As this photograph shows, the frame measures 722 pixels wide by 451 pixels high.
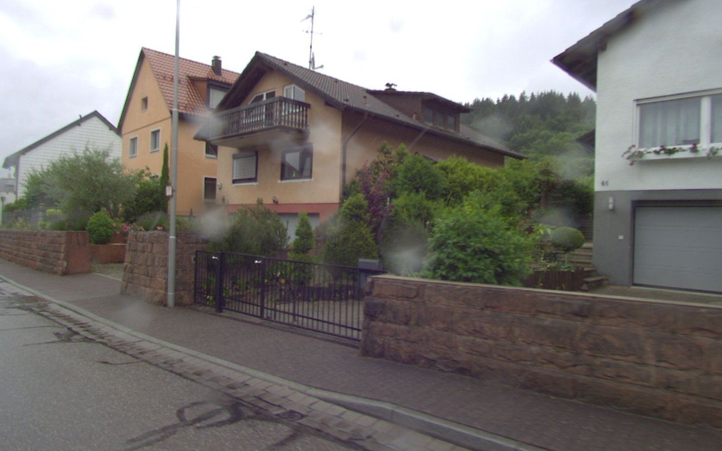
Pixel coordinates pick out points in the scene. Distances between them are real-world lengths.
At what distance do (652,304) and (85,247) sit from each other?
51.0 feet

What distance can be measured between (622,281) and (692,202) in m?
2.39

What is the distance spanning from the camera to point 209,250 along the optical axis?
9594mm

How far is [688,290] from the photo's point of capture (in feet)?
38.2

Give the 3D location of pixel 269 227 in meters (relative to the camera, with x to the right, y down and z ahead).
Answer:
(-2.12, 0.04, 10.74)

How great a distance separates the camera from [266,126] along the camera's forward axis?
17689 millimetres

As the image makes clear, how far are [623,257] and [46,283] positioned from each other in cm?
1531

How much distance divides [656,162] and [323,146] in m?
10.4

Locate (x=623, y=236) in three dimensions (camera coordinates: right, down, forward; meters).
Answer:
(6.57, 0.26, 12.39)

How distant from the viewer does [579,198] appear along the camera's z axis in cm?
1796

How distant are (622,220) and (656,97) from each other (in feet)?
9.88

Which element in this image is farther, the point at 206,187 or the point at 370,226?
the point at 206,187

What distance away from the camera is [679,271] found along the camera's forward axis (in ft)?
39.1

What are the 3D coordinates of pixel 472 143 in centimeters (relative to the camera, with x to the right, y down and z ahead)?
(523, -376, 2257)

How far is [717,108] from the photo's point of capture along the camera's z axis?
11.5 meters

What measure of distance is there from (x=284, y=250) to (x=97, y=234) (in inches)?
376

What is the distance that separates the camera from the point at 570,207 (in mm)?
17707

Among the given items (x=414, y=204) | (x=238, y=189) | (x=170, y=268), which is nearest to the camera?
(x=170, y=268)

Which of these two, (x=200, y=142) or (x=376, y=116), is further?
(x=200, y=142)

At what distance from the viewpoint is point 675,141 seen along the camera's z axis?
12.0 meters

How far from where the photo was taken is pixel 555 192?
57.6 feet

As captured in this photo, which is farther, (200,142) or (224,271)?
(200,142)

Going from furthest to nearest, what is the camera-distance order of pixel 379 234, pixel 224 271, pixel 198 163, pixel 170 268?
pixel 198 163 > pixel 379 234 > pixel 224 271 > pixel 170 268
